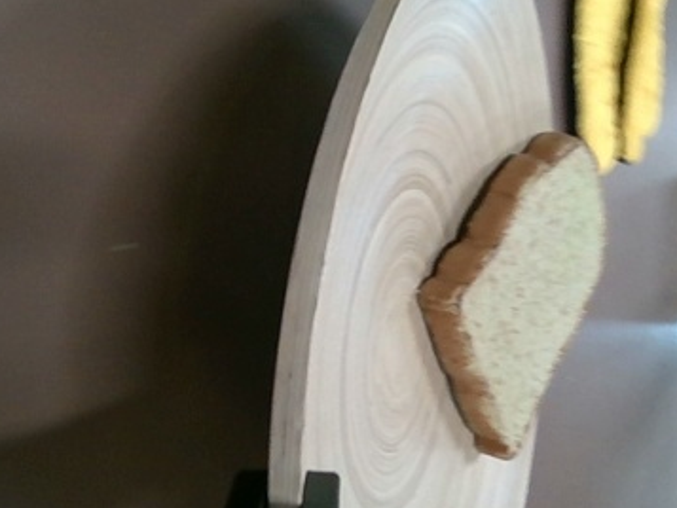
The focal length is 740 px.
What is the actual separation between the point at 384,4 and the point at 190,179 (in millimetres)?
86

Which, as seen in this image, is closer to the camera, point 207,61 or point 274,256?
point 207,61

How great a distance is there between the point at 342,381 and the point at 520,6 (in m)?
0.173

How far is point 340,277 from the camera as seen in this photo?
0.203 metres

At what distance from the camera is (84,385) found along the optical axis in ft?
0.689

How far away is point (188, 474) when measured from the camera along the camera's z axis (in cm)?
24.5

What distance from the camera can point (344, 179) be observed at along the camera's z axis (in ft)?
0.549

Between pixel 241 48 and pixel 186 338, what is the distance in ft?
0.341

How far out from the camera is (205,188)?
0.815ft

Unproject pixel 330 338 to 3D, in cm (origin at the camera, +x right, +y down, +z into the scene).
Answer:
(-0.2, 2.3, 20.3)

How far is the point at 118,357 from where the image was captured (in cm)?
21.9

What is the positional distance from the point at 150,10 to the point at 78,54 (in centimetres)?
3.2

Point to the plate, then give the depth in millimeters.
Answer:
(382, 313), 239 millimeters

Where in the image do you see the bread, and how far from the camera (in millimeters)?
(524, 294), 309 millimeters

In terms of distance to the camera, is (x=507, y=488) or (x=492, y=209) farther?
(x=507, y=488)

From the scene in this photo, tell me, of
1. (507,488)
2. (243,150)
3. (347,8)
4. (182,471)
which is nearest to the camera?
(182,471)

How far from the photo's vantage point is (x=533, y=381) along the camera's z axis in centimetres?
33.2

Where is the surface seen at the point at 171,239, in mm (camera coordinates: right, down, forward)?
(-54, -4, 237)

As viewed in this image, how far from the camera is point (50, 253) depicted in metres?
0.200
